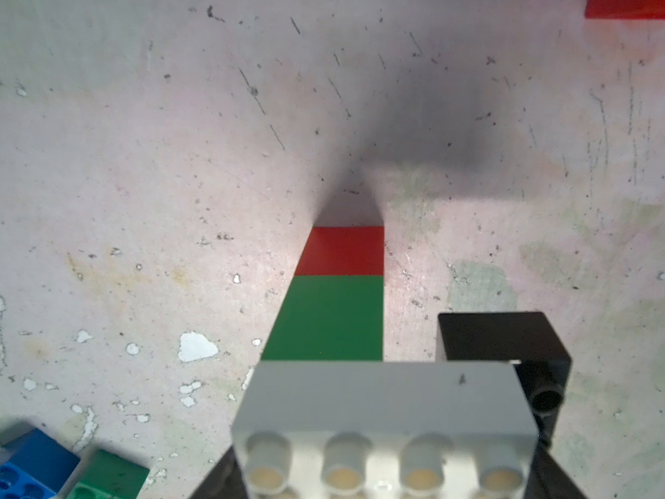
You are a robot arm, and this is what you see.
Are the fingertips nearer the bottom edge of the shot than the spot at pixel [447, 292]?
yes
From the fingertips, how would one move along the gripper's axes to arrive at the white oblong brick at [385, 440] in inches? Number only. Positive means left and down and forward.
+0.0, -1.1, -0.7
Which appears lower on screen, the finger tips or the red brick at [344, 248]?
the finger tips
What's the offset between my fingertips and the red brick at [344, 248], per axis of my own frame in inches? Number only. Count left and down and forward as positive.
+0.5, -0.7, +2.6
